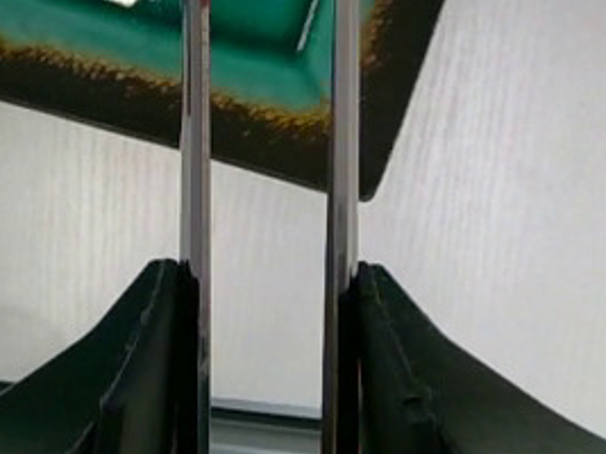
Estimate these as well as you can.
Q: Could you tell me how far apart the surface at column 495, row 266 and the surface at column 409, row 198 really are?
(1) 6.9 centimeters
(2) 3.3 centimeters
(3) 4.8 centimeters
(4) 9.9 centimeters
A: 3
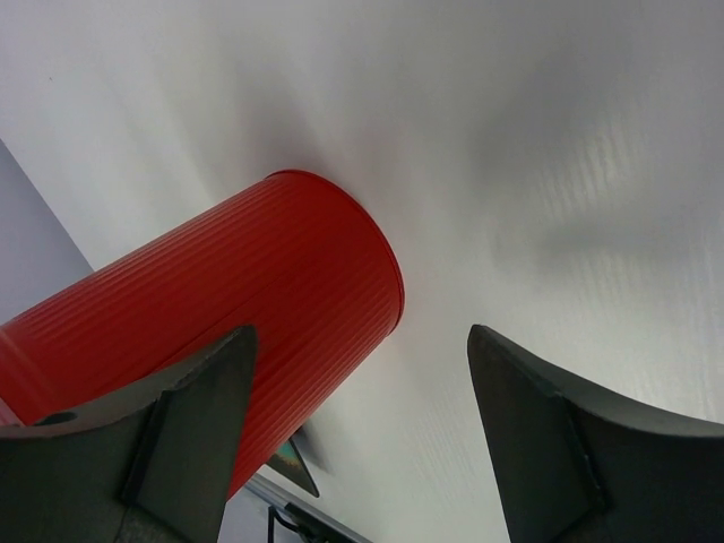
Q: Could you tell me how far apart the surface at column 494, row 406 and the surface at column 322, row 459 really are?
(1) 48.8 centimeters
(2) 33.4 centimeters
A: 2
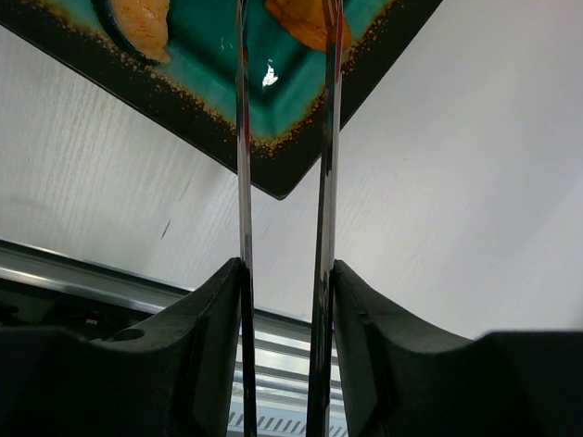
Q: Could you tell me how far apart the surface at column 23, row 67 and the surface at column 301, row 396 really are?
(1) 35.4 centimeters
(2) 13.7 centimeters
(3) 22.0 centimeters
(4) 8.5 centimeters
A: 1
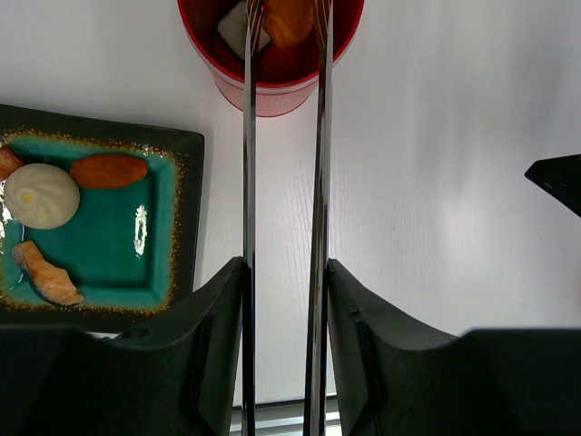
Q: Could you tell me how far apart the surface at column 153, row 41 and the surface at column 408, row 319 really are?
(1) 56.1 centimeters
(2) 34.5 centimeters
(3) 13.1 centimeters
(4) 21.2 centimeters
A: 2
